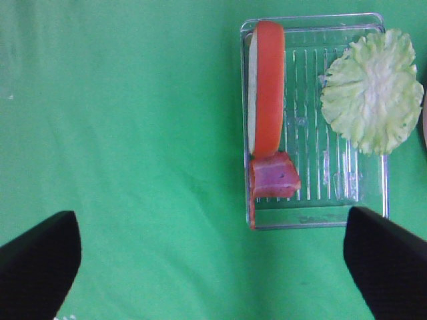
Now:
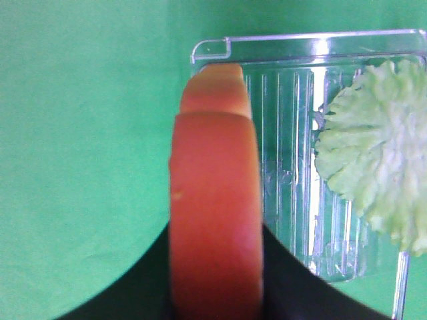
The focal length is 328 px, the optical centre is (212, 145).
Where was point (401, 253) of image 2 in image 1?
[383, 161]
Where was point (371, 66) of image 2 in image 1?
[352, 42]
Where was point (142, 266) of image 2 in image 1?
on the gripper
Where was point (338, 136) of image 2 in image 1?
[335, 90]
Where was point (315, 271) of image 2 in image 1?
[327, 195]
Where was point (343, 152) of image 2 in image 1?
[339, 103]
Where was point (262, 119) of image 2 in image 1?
hidden
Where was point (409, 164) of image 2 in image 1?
[380, 96]
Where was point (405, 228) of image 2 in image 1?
[382, 137]
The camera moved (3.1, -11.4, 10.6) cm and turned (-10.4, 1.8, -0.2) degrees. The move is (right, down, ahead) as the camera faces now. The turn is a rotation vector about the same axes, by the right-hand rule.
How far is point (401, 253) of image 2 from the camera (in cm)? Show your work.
In image 1: (383, 161)
Lens distortion: small
Without the rotation = (383, 161) rotated by (10.4, -1.8, 0.2) degrees = (371, 102)
Parallax in y = 102 - 253 = -151 px
Pixels from centre = 102 - 145 = -43 px
Depth = (focal length × move down - pixels from centre × move ahead) / parallax = (328 × (-11.4) - (-43) × 10.6) / (-151) = (-3739.2 - (-455.8)) / (-151) = -3283.4 / (-151) = 21.7 cm
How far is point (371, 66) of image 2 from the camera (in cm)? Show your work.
In image 1: (352, 42)
Lens distortion: small
Without the rotation = (352, 42) rotated by (10.4, -1.8, 0.2) degrees = (351, -26)
Parallax in y = -26 - 66 = -92 px
Pixels from centre = -26 - 145 = -171 px
Depth = (focal length × move down - pixels from centre × move ahead) / parallax = (328 × (-11.4) - (-171) × 10.6) / (-92) = (-3739.2 - (-1812.6)) / (-92) = -1926.6 / (-92) = 20.9 cm
